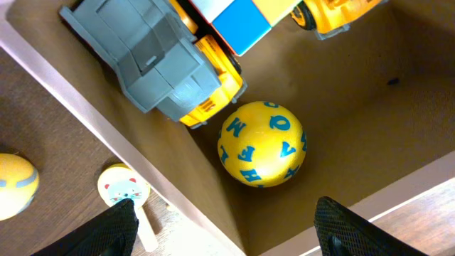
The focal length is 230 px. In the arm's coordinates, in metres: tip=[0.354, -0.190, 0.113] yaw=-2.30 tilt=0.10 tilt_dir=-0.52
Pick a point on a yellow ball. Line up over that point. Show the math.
Yellow ball: pixel (261, 136)
Spot straight below the gripper: (229, 138)
Offset right in the image ≈ 0.022 m
Offset up in the image ≈ 0.005 m
Image right, in the arm's axes = (cos(yaw), sin(yaw)) = (cos(-2.30), sin(-2.30)) = (-0.666, -0.746)
Image up, in the arm's axes = (-sin(yaw), cos(yaw)) = (0.746, -0.666)
Move = offset right × image right + offset up × image up = 0.022 × (-0.666, -0.746) + 0.005 × (0.746, -0.666) = (-0.011, -0.020) m
Target = tip + move = (0.354, -0.190) + (-0.011, -0.020) = (0.343, -0.210) m
Distance to move = √((-0.011)² + (-0.020)²) = 0.023 m
Lined up already (within 0.02 m)? 0.023 ≥ 0.02, so no
